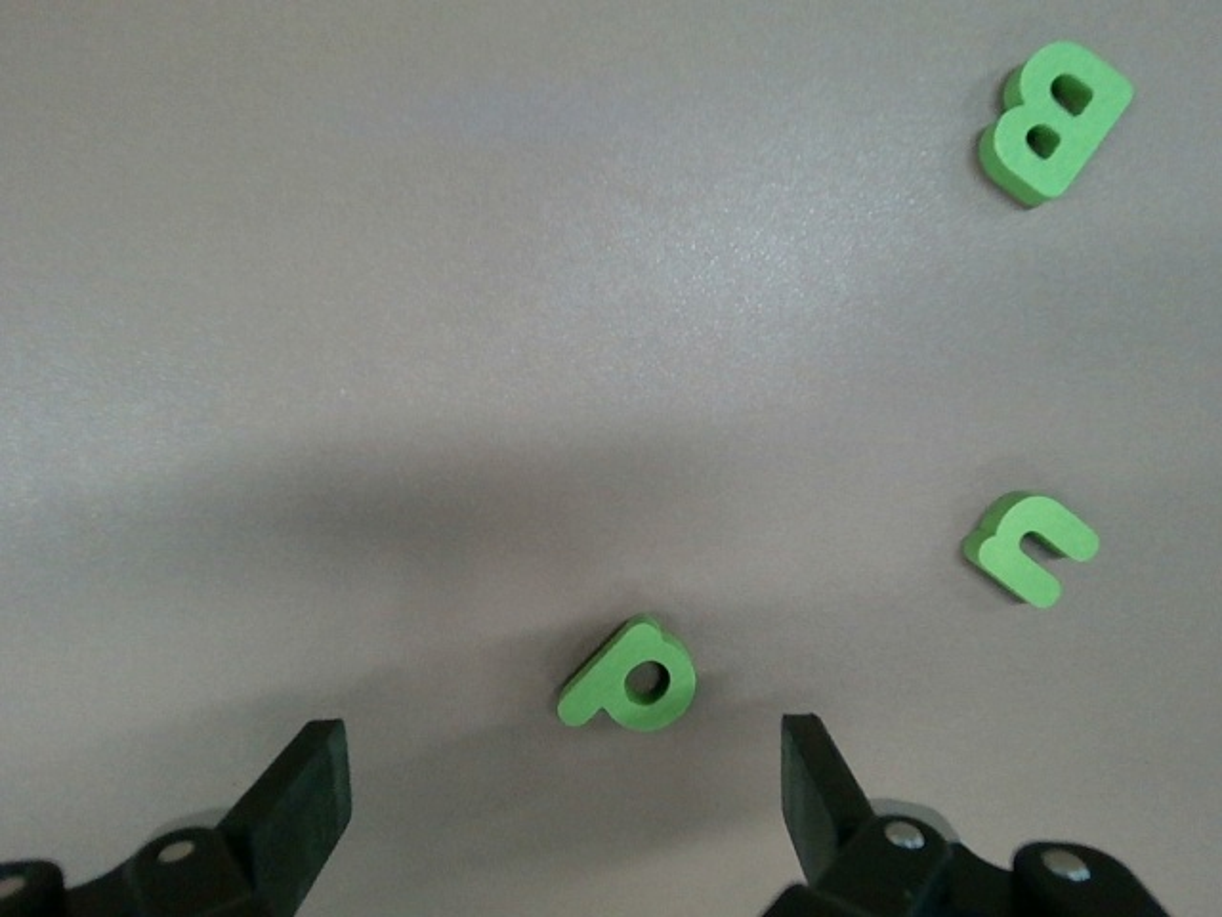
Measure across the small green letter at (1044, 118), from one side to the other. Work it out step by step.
True size ≈ 2.5 cm
Edges: (1005, 90), (1093, 154)
Size in pixels = √((1093 - 1005)² + (154 - 90)²) = 109 px
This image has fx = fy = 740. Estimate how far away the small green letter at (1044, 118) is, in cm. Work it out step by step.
Depth = focal length · true size / size in pixels = 740 · 2.5 / 109 = 17.0 cm
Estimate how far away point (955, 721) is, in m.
0.188
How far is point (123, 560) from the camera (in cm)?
17.9
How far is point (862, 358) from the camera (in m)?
0.178
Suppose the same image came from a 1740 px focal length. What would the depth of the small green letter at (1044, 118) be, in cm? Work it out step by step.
Depth = focal length · true size / size in pixels = 1740 · 2.5 / 109 = 39.9 cm
